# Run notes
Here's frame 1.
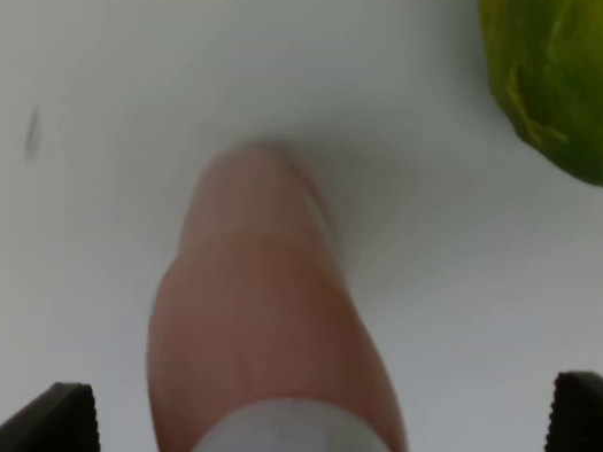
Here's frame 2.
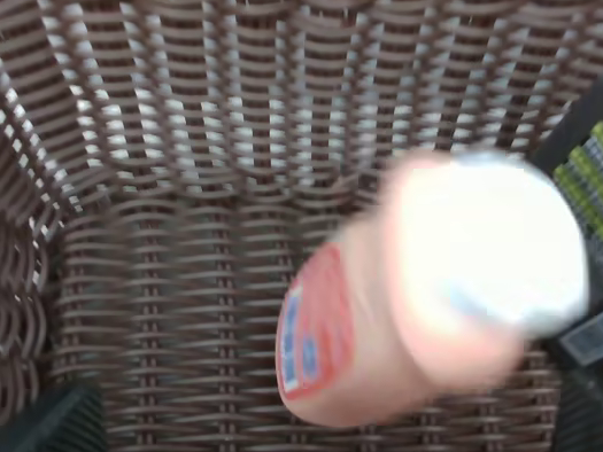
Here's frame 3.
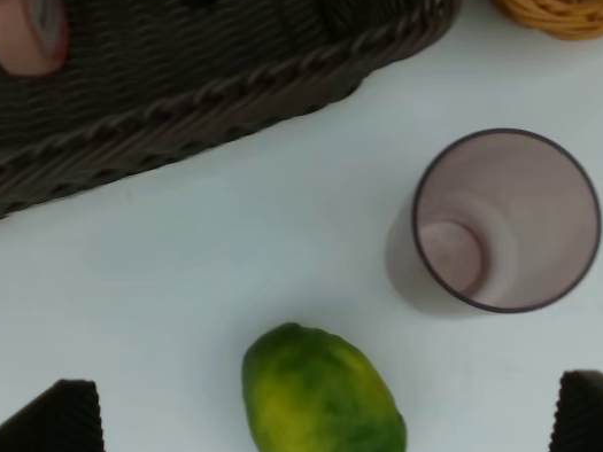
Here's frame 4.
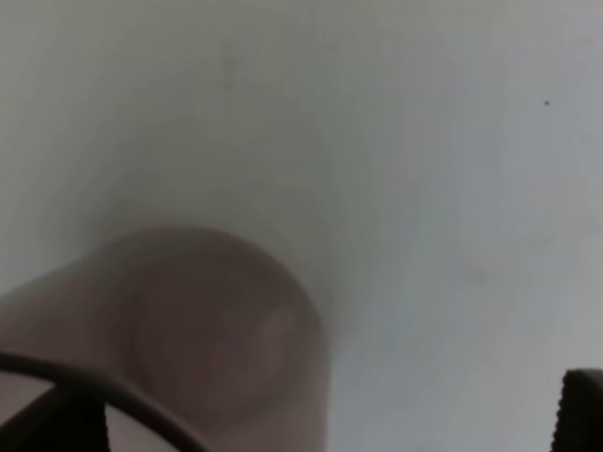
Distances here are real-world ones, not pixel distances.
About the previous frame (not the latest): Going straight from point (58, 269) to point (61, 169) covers 0.06 metres.
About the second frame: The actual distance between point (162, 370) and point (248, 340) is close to 0.03 metres.
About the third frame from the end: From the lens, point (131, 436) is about 0.22 metres away.
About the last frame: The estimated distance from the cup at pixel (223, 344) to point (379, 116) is 0.06 metres.
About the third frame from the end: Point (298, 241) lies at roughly 0.26 metres from the camera.
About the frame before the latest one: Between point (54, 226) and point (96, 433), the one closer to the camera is point (96, 433).
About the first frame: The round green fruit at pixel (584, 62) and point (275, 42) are 0.06 metres apart.
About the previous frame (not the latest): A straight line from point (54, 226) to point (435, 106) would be 0.19 metres long.
